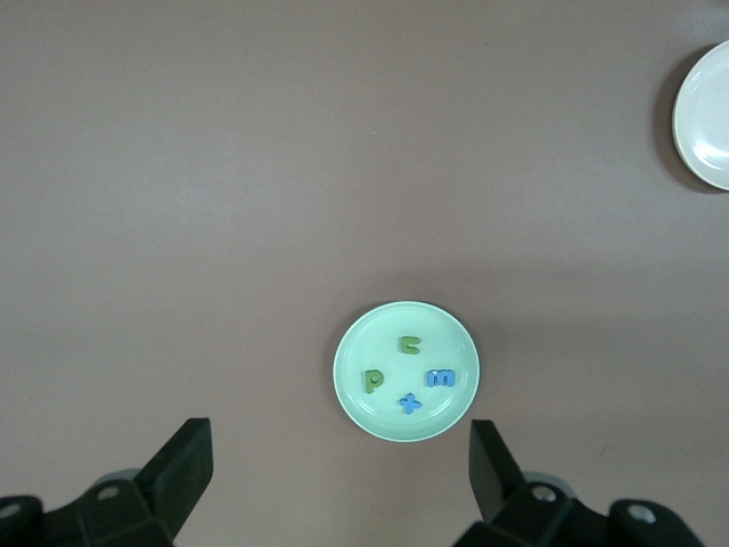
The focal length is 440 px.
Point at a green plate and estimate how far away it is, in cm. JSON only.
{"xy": [347, 393], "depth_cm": 61.5}
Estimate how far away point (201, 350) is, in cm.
62.0
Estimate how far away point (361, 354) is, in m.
0.617
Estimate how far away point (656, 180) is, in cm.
60.8
